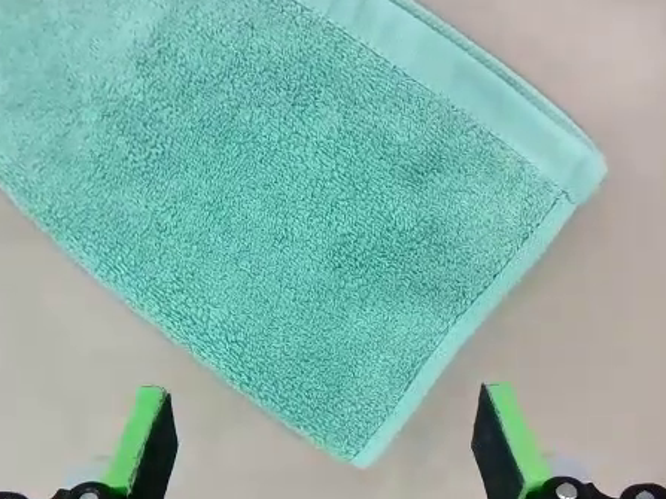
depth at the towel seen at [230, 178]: 22.2 centimeters.
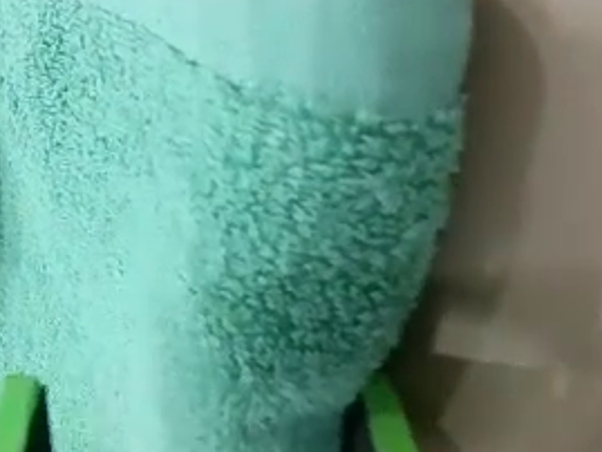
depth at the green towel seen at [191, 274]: 13.5 centimeters.
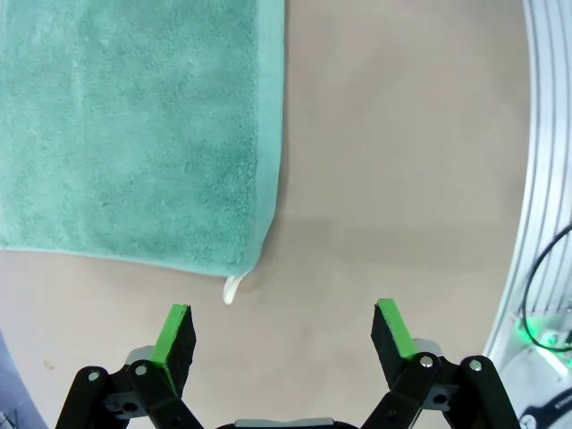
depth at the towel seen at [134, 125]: 22.4 centimeters.
